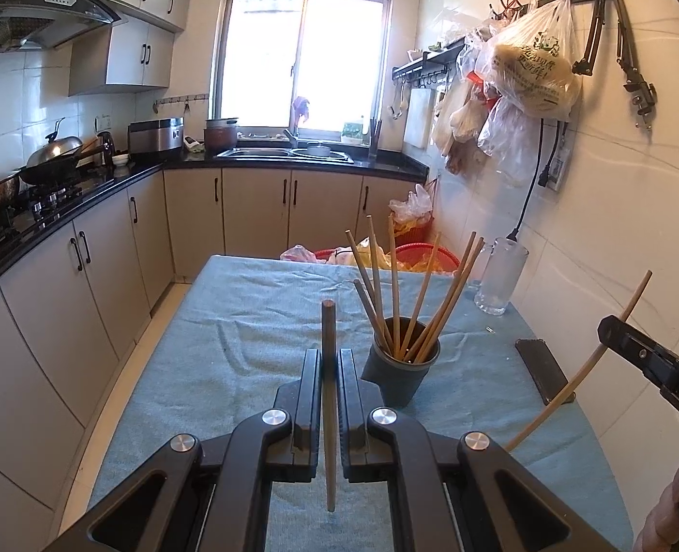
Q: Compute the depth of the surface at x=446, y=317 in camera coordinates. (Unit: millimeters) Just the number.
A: 331
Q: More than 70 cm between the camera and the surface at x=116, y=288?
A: Yes
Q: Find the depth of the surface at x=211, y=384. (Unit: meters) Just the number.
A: 0.348
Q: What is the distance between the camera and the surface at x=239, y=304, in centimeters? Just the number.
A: 50.2
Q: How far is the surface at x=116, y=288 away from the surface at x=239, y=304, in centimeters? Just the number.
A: 95.0
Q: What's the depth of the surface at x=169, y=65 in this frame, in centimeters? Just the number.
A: 141.3
